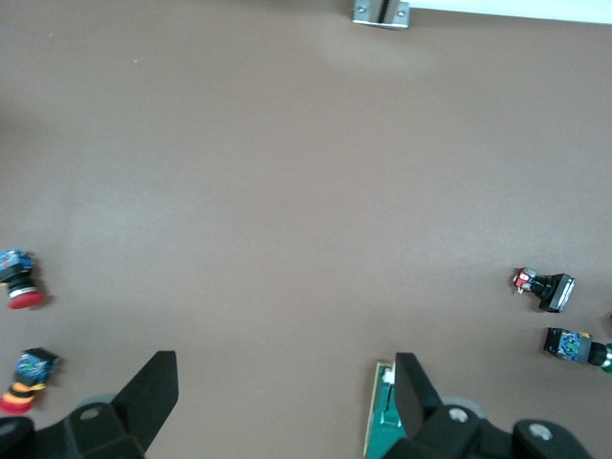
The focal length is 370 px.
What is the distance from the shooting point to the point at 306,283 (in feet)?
1.673

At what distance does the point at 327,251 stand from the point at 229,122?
0.233 m

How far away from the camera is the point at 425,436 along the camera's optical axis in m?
0.093

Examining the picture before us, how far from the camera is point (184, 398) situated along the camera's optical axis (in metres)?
0.492

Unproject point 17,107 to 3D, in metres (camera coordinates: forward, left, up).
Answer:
(0.544, 0.431, 0.186)

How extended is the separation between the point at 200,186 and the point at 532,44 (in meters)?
0.533

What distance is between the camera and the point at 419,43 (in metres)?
0.549

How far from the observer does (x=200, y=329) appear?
50.3cm

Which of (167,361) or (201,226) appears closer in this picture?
(167,361)

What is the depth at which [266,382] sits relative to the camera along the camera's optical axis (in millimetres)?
494

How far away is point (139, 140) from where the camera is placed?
536 mm

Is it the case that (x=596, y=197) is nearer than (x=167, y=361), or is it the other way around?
(x=167, y=361)

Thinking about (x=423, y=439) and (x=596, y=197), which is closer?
(x=423, y=439)

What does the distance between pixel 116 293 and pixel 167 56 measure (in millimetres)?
354

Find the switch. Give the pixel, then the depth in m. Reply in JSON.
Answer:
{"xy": [382, 421], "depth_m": 0.454}

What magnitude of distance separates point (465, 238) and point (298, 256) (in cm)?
23.3

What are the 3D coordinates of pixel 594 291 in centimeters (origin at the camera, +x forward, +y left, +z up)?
(50.3, -39.1, -7.9)

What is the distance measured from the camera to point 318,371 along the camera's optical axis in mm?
496
